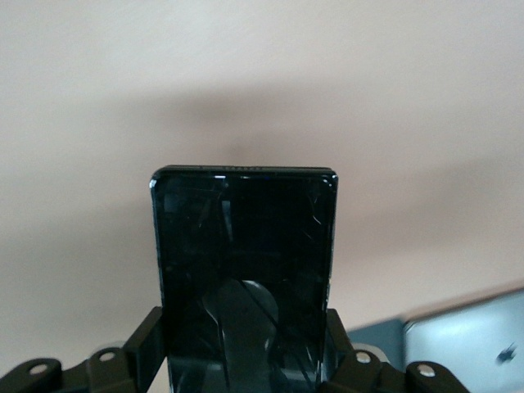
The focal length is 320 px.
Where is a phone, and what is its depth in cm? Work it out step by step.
Location: (244, 233)
Edges: (160, 279), (328, 279)
Span in the image = 328 - 160 = 168 px
Physical span: about 6.9 cm
Depth = focal length * physical span / span in the image = 320 * 6.9 / 168 = 13.1 cm
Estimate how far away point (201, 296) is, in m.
0.132
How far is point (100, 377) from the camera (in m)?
0.100
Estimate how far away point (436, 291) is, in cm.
40.8
